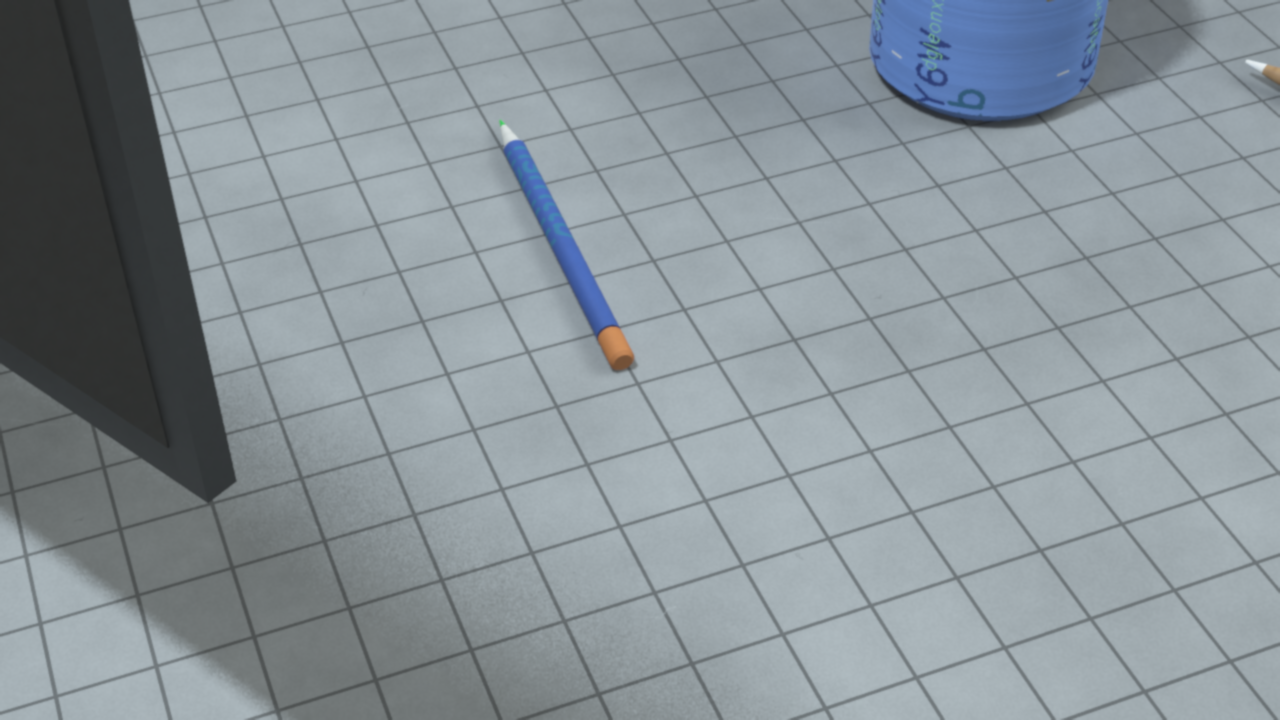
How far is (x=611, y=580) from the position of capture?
0.48 meters

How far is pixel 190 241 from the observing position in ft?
1.92

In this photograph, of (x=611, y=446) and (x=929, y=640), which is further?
(x=611, y=446)

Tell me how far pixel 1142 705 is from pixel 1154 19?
0.30m

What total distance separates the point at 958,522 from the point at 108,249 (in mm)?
238

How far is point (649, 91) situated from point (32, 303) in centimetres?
28.8

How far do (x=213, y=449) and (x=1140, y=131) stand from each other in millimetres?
354

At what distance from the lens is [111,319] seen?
37.5 centimetres

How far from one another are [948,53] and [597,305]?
149mm

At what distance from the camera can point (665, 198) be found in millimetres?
598

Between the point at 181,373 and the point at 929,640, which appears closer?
the point at 181,373

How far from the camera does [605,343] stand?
0.54 metres

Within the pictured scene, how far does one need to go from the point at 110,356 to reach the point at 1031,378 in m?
0.27

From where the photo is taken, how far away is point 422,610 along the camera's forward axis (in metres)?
0.48

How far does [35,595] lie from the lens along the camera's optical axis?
48.1 centimetres

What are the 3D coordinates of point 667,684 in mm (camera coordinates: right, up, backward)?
(7, -78, -459)

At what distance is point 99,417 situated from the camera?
0.41 meters

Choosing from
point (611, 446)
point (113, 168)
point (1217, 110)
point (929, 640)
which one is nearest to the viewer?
point (113, 168)

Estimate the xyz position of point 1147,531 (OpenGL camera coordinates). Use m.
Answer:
(0.131, -0.044, -0.493)

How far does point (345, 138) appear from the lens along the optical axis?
2.045 ft

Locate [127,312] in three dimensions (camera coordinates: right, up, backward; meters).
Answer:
(-0.099, 0.009, -0.369)

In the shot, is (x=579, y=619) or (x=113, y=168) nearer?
(x=113, y=168)

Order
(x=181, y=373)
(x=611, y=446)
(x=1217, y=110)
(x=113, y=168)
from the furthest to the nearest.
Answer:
(x=1217, y=110) → (x=611, y=446) → (x=181, y=373) → (x=113, y=168)
